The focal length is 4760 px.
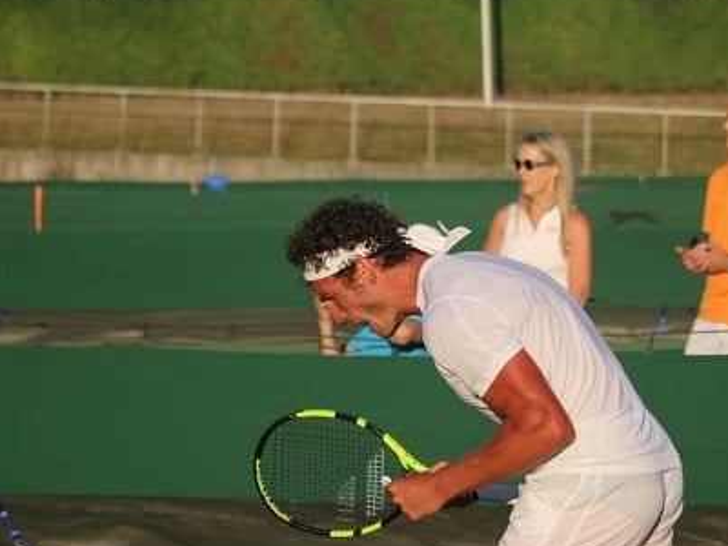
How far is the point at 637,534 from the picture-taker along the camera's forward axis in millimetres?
10820

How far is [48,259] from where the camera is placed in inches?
1279

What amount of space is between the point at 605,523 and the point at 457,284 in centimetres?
73

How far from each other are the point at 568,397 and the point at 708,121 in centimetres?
4852

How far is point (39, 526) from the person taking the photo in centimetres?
1843

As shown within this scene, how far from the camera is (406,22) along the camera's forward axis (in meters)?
72.6

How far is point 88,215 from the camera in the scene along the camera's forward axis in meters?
34.0

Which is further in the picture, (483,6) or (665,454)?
(483,6)

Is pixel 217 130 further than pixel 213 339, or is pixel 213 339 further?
pixel 217 130

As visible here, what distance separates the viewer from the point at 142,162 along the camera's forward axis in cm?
6106

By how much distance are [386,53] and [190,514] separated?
54.6m

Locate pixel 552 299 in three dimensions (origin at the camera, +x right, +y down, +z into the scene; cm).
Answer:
(42, 6, 1057)

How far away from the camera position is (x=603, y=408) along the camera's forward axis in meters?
10.7

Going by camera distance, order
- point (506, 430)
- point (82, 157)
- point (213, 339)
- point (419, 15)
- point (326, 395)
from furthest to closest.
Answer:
1. point (419, 15)
2. point (82, 157)
3. point (213, 339)
4. point (326, 395)
5. point (506, 430)

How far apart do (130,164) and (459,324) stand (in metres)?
50.8

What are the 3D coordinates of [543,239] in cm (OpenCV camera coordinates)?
(72, -13, 1902)

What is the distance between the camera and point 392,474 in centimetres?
1348

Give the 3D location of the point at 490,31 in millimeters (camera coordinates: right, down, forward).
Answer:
(1770, -3376, 66595)

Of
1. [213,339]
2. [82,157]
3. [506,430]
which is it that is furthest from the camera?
[82,157]

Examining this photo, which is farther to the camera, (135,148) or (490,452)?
(135,148)

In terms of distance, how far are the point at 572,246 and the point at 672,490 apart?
8076 mm

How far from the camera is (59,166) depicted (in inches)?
2408

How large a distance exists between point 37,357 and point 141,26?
54812 mm
